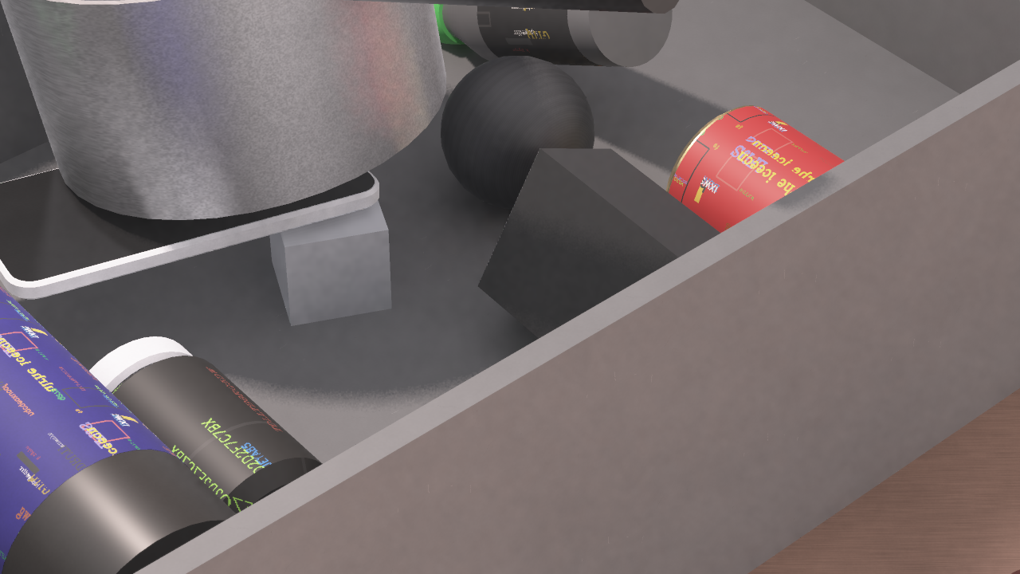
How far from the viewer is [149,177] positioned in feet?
3.02

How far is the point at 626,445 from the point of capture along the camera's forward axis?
78.7cm

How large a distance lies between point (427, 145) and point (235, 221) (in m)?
0.15

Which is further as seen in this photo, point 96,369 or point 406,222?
point 406,222

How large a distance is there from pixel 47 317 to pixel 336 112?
0.17 meters

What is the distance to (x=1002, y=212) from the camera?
879 mm

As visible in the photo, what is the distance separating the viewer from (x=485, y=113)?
1006mm

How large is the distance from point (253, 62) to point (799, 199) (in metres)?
0.22

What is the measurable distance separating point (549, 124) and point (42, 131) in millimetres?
240

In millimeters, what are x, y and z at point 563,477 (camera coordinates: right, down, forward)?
(17, 61, 771)

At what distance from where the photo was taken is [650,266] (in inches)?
35.91

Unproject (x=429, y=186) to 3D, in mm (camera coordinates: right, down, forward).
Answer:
(-36, -45, 1060)

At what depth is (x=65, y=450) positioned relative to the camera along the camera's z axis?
0.76m

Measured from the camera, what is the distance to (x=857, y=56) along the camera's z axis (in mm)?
1135

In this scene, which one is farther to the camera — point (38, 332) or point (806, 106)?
point (806, 106)

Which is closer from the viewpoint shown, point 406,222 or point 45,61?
point 45,61

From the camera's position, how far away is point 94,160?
3.055 ft

